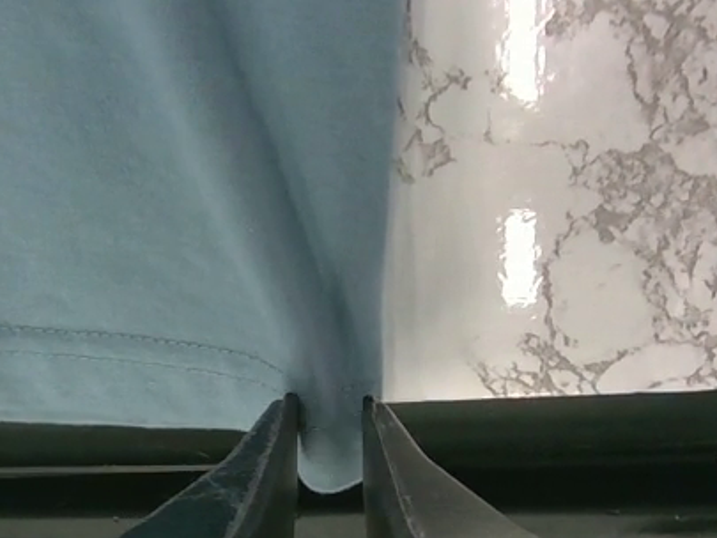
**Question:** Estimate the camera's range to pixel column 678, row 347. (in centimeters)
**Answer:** Pixel column 678, row 347 sits 15.5 cm from the camera.

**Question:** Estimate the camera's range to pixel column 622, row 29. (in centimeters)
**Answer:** Pixel column 622, row 29 sits 12.7 cm from the camera.

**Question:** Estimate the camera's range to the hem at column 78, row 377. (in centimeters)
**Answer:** The hem at column 78, row 377 sits 16.2 cm from the camera.

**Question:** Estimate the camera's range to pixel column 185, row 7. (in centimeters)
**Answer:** Pixel column 185, row 7 sits 12.7 cm from the camera.

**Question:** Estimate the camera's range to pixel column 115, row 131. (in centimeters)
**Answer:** Pixel column 115, row 131 sits 13.9 cm from the camera.

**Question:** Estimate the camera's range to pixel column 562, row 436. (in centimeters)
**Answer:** Pixel column 562, row 436 sits 17.3 cm from the camera.

